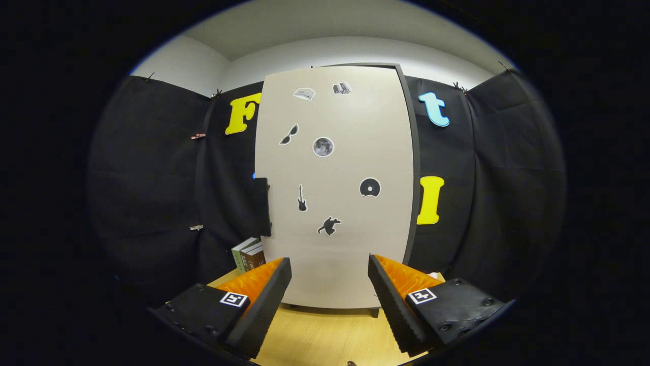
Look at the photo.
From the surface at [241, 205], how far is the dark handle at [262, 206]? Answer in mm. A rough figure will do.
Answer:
653 millimeters
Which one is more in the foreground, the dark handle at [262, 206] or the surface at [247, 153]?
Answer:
the dark handle at [262, 206]
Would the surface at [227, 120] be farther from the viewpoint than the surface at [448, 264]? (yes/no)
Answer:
yes
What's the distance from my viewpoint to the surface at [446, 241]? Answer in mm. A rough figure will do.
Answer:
689 millimeters
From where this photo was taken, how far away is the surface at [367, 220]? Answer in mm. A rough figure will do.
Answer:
310 millimeters
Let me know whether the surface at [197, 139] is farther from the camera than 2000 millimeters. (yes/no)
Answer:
no
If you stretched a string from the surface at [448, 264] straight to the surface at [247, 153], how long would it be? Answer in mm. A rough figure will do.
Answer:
1373 millimeters
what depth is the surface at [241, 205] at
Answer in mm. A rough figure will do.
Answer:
869 millimeters
